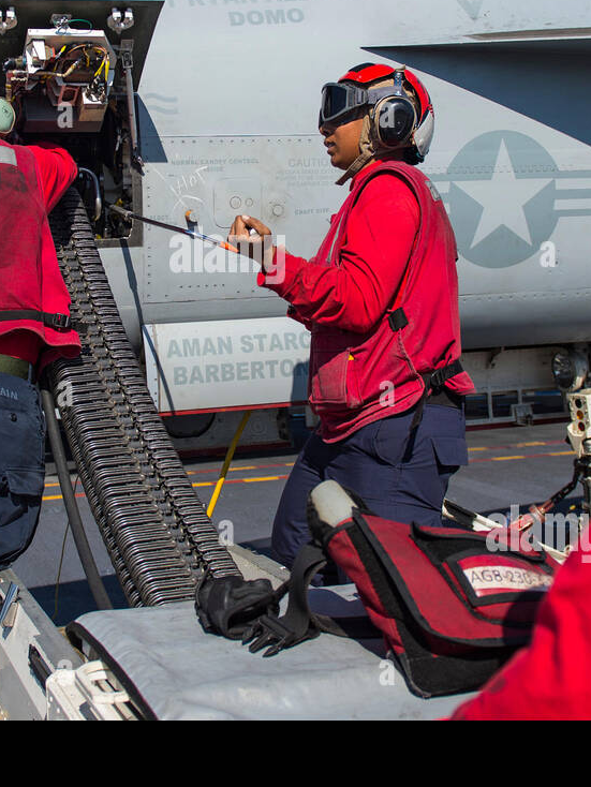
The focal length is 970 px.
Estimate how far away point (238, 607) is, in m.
2.133
